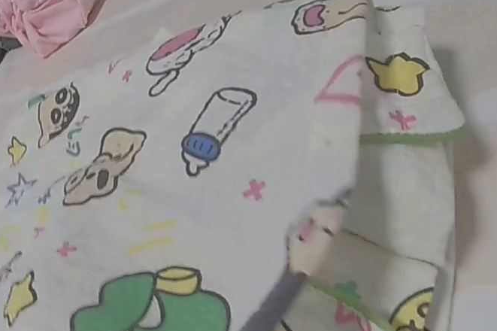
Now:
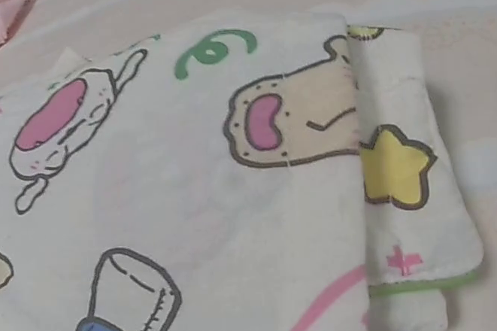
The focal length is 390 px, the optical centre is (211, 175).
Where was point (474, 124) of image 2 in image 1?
[487, 79]
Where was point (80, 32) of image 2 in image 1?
[161, 16]
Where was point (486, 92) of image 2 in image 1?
out of view
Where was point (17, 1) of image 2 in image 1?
out of view
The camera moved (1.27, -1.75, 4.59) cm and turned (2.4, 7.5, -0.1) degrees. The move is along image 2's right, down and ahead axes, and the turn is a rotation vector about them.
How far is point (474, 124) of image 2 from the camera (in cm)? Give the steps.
Same point in image 1: (487, 79)
Lens distortion: too large to triangulate
Estimated depth ≈ 10.6 cm
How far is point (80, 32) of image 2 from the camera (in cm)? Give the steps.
Same point in image 1: (161, 16)
Lens distortion: too large to triangulate
Estimated depth ≈ 26.8 cm
